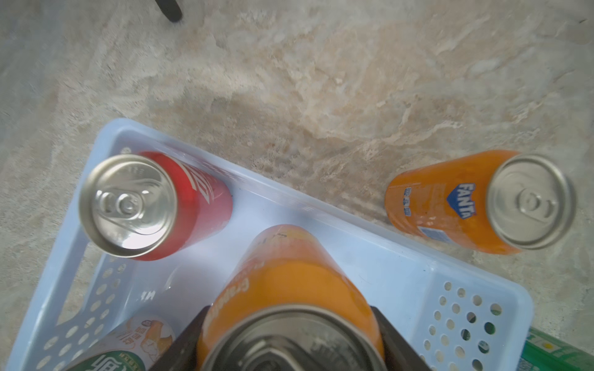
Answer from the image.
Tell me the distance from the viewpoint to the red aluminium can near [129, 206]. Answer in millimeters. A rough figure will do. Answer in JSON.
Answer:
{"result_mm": 117}
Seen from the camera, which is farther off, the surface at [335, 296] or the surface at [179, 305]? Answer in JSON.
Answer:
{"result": "surface at [179, 305]"}
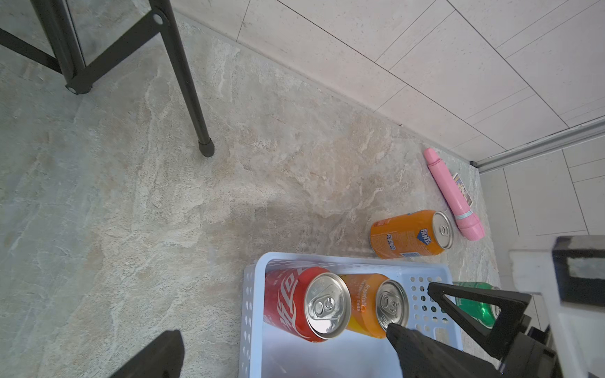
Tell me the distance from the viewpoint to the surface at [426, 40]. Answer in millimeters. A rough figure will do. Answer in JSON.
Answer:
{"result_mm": 415}
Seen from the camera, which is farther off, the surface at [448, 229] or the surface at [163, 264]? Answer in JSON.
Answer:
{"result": "surface at [448, 229]"}
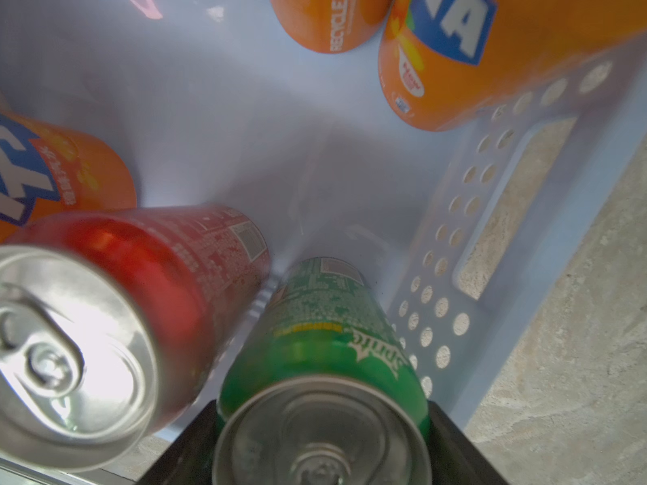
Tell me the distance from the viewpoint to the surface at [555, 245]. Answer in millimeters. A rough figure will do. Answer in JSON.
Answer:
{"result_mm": 90}
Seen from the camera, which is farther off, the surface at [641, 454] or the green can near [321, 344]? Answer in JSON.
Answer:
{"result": "surface at [641, 454]"}
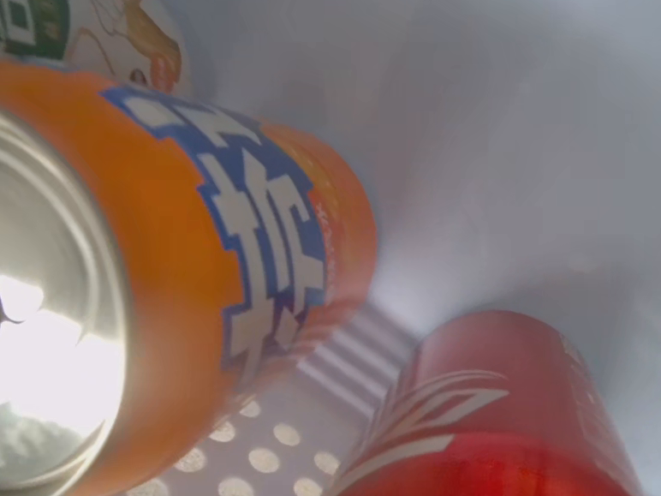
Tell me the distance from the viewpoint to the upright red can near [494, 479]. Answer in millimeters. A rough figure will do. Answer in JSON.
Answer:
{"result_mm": 76}
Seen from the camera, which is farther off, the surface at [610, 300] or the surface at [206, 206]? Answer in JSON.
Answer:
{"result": "surface at [610, 300]"}
